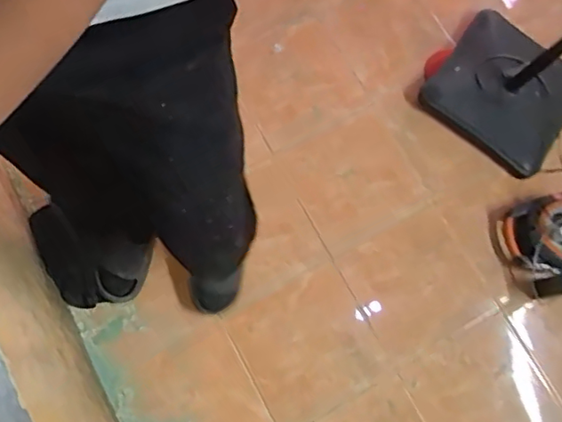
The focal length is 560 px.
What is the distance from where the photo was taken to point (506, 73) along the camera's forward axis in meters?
1.419

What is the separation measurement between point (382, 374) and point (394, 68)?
77.7 cm

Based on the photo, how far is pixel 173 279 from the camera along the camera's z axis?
1.289 metres

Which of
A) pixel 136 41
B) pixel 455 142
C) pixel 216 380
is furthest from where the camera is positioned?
pixel 455 142

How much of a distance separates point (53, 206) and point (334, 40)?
843 millimetres

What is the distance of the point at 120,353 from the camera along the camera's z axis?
125.2 cm

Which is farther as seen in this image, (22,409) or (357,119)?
(357,119)

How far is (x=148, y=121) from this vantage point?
0.546 meters

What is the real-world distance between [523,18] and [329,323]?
1.119m

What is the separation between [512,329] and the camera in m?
1.320

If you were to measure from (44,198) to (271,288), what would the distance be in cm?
57.6

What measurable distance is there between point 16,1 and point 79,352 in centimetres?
101.2

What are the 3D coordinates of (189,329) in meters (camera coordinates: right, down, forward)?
(-0.207, 0.269, 1.272)

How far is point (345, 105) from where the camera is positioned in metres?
1.463

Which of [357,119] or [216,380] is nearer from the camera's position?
[216,380]

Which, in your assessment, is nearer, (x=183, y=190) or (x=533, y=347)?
(x=183, y=190)

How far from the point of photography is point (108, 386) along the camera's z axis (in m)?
1.222

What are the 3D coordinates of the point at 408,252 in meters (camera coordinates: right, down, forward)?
(0.304, 0.099, 1.347)

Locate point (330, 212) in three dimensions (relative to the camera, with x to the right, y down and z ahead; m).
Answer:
(0.120, 0.003, 1.370)

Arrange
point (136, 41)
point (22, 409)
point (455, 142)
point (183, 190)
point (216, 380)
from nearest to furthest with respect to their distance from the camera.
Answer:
point (136, 41) < point (183, 190) < point (22, 409) < point (216, 380) < point (455, 142)

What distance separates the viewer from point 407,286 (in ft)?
4.355

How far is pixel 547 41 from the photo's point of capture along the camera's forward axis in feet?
5.233

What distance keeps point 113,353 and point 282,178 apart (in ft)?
1.860
